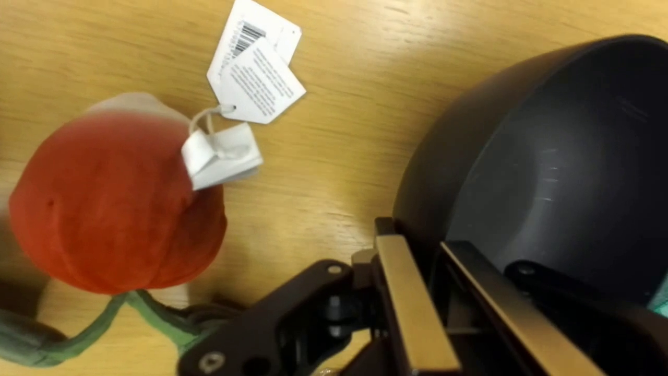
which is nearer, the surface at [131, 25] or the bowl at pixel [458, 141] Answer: the bowl at pixel [458, 141]
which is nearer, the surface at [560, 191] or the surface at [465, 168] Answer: the surface at [465, 168]
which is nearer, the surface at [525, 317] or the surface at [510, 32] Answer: the surface at [525, 317]
